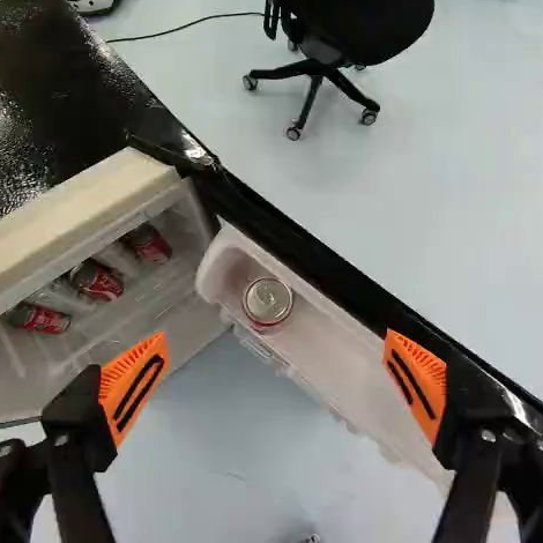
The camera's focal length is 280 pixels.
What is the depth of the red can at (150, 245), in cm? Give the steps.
Real size ≈ 6.5 cm
Endpoints: (140, 256), (161, 235)
Size in pixels = √((161 - 140)² + (256 - 235)²) = 30 px
Distance = focal length × real size / size in pixels = 280 × 6.5 / 30 = 60.7 cm
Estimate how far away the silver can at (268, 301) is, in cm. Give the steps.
Real size ≈ 5.4 cm
Endpoints: (257, 279), (279, 324)
Size in pixels = √((279 - 257)² + (324 - 279)²) = 50 px
Distance = focal length × real size / size in pixels = 280 × 5.4 / 50 = 30.2 cm
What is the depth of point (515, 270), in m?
1.127
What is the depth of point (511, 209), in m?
1.220
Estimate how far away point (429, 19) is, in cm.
96.1
